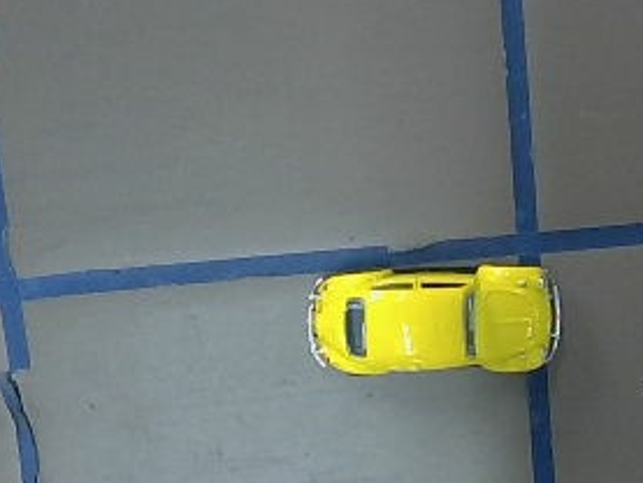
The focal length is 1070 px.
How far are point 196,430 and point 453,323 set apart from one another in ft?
0.453

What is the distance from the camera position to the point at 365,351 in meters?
0.459

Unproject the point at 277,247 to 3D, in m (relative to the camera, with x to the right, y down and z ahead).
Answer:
(-0.020, 0.003, 0.496)

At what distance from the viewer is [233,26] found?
1.607 ft

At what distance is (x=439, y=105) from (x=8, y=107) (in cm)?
19.3

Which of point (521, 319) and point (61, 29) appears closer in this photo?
point (521, 319)

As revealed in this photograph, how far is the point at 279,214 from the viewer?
0.495 m

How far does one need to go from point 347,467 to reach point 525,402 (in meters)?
0.090

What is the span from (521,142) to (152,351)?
19.5 centimetres

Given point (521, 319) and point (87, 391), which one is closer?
point (521, 319)

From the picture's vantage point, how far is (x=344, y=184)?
1.612ft

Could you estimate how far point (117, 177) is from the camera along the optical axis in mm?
500

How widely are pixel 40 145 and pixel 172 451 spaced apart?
0.500 feet

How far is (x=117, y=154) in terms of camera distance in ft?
1.638

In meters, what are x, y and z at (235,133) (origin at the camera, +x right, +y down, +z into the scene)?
(-0.038, -0.048, 0.494)

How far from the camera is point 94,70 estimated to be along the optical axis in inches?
19.57

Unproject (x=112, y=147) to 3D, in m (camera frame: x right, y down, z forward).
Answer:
(-0.093, -0.042, 0.499)

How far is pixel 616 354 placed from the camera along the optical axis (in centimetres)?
48.6

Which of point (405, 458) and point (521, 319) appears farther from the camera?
point (405, 458)

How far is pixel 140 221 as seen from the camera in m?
0.501

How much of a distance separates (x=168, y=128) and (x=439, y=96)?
0.123 meters
